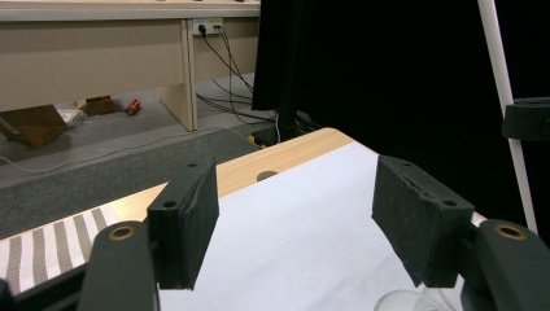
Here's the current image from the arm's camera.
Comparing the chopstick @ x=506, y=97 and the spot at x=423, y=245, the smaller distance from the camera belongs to the spot at x=423, y=245.
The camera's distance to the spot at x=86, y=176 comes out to 1404 millimetres.
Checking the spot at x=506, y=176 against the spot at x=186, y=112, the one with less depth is the spot at x=506, y=176.
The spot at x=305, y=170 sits 498 millimetres from the camera.
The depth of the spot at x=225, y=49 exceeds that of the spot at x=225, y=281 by 1341 millimetres.
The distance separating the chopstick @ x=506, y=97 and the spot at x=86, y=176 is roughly 1646 millimetres.
